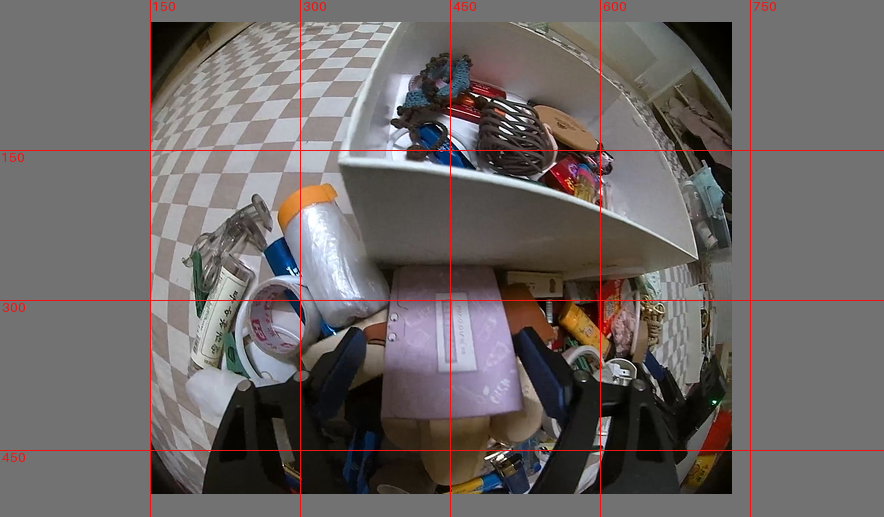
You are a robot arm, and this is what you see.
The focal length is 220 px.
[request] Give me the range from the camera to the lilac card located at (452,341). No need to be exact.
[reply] Roughly 4 in.
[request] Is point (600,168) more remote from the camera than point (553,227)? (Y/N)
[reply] Y.
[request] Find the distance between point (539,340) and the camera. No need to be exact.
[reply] Roughly 4 in.
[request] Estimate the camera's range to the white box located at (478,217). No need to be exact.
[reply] Roughly 3 in.
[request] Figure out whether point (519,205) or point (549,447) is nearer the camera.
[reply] Point (519,205).
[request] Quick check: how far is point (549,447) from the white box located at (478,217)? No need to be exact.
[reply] Roughly 8 in.
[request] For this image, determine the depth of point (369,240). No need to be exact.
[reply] Roughly 4 in.
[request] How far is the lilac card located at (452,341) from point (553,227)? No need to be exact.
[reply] Roughly 3 in.
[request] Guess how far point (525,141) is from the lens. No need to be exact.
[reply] Roughly 6 in.
